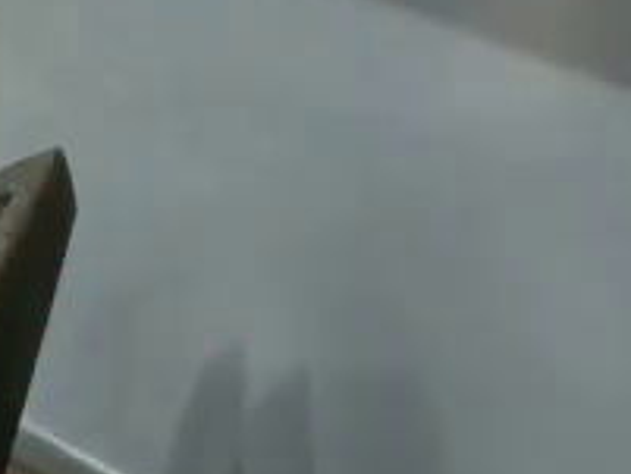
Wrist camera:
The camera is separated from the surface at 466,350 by 8 inches.
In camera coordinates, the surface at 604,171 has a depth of 9 inches.
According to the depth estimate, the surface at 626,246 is 9 inches from the camera.
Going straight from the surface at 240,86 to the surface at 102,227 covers 2 inches.
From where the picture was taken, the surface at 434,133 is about 9 inches away.
